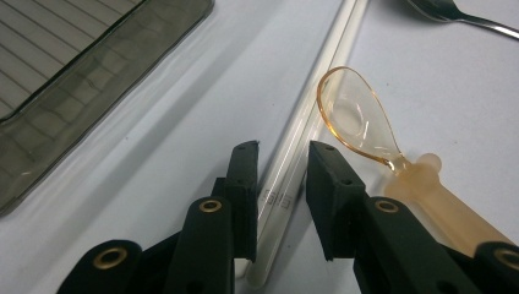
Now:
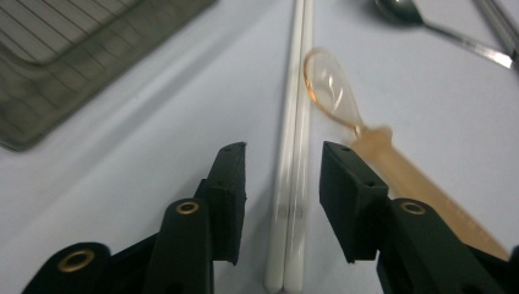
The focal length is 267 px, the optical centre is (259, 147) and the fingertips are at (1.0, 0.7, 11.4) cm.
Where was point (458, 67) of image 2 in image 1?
[508, 69]
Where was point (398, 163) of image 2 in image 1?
[446, 203]
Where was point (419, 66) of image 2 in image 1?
[460, 73]
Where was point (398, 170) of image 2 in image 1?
[445, 211]
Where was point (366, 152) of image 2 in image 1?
[407, 194]
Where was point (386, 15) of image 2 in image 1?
[417, 14]
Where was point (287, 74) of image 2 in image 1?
[301, 93]
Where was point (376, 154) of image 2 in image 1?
[420, 196]
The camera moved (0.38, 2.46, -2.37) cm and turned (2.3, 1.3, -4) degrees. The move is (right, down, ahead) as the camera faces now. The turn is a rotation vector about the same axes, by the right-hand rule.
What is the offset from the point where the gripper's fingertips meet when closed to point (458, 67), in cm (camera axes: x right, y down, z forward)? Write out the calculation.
Match in image 1: (508, 69)
Lens distortion: small
With the camera's turn undone = (508, 69) rotated by (-2.3, -1.3, 4) degrees = (499, 99)
Parallax in x = 499 − 458 = 41 px
Pixels from centre = 499 − 259 = 240 px
Depth = (focal length × move right − pixels from centre × move ahead) ÷ parallax = (267 × 0.38 − 240 × (-2.37)) ÷ 41 = (101.46 − (-568.8)) ÷ 41 = 670.26 ÷ 41 = 16.3 cm
Right of the camera ≈ 12.3 cm
Down from the camera ≈ -4.9 cm
From the fingertips = (right, down, depth) − fingertips = (12.3, -4.9, 16.3) − (1.0, 0.7, 11.4) = (11.3, -5.6, 4.9) cm
Between the fingers? no
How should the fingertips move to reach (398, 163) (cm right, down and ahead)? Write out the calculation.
Match in image 1: (446, 203)
Lens distortion: small
With the camera's turn undone = (446, 203) rotated by (-2.3, -1.3, 4) degrees = (434, 226)
Parallax in y = 226 − 163 = 63 px
Pixels from centre = 226 − 147 = 79 px
Depth = (focal length × move down − pixels from centre × move ahead) ÷ parallax = (267 × 2.46 − 79 × (-2.37)) ÷ 63 = (656.82 − (-187.23)) ÷ 63 = 844.05 ÷ 63 = 13.4 cm
Right of the camera = (x − centre x) × depth ÷ focal length = (398 − 259) × 13.4 ÷ 267 = 7.0 cm
Down from the camera = (y − centre y) × depth ÷ focal length = (163 − 147) × 13.4 ÷ 267 = 0.8 cm
From the fingertips = (right, down, depth) − fingertips = (7.0, 0.8, 13.4) − (1.0, 0.7, 11.4) = (6.0, 0.1, 2.0) cm
Between the fingers? no
